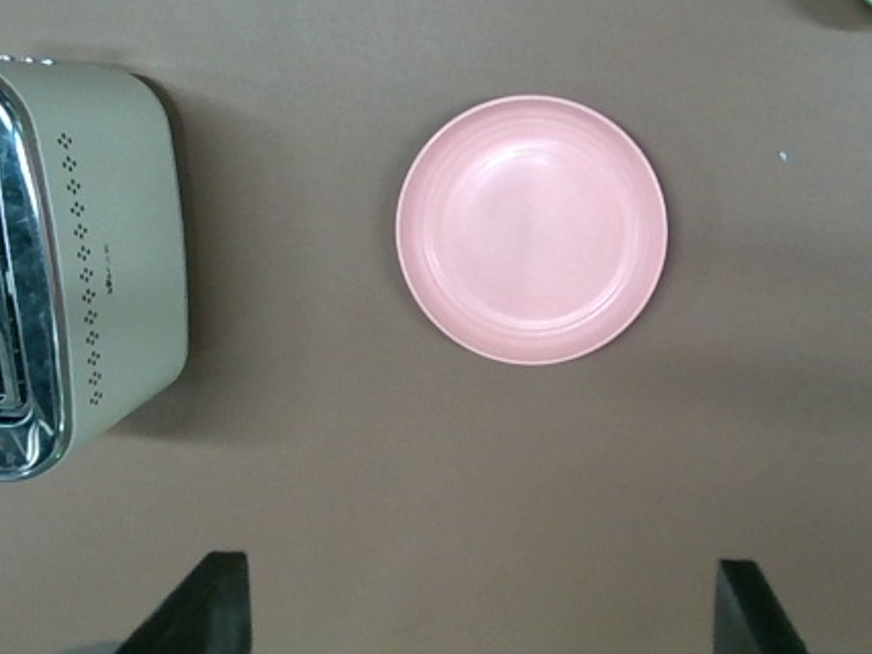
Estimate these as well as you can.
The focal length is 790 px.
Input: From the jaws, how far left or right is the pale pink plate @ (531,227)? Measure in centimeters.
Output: Right by 0.9 cm.
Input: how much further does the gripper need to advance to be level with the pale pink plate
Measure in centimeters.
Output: 44.1 cm.
